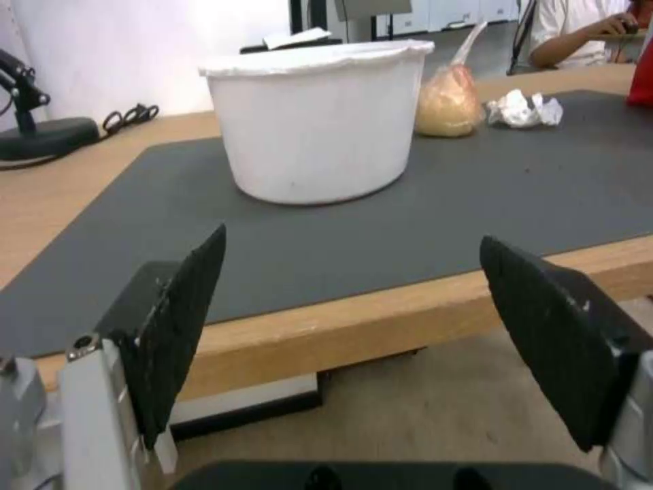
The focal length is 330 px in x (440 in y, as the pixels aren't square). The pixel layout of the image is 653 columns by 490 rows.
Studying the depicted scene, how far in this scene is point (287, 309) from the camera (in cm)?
18.7

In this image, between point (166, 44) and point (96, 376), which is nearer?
point (96, 376)

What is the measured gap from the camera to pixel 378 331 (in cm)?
18.1

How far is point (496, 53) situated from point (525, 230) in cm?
348.4

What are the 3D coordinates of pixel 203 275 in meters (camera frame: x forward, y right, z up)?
(0.109, -0.040, -0.008)

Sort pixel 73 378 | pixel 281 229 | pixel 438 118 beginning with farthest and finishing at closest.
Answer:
pixel 438 118 > pixel 281 229 > pixel 73 378

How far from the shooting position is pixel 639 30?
1392mm

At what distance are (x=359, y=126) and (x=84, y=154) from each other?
485mm

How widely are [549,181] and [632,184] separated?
0.061m

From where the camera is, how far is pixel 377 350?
0.185 m

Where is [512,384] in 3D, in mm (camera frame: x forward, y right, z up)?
(1137, 657, -371)

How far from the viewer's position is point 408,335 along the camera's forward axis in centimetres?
18.5

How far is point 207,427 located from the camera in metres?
1.081

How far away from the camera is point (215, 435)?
1.084m

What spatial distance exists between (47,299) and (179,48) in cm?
64.4

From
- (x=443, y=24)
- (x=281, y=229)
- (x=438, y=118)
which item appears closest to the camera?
(x=281, y=229)

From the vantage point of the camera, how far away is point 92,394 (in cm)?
6.7

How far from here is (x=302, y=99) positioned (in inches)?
9.72

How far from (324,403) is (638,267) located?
1.041 meters

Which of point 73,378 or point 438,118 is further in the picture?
point 438,118

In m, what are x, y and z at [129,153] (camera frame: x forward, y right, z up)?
(0.499, -0.296, 0.102)

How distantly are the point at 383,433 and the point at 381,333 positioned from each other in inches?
38.07

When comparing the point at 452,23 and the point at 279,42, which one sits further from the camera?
the point at 452,23
